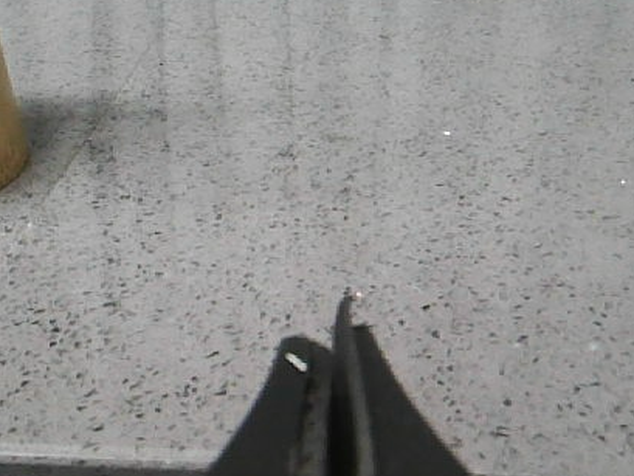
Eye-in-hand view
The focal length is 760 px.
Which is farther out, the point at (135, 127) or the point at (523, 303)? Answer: point at (135, 127)
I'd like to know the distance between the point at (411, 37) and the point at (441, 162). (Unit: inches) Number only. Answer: 5.3
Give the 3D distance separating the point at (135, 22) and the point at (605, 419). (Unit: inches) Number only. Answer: 13.4
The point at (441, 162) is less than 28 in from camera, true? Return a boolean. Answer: true
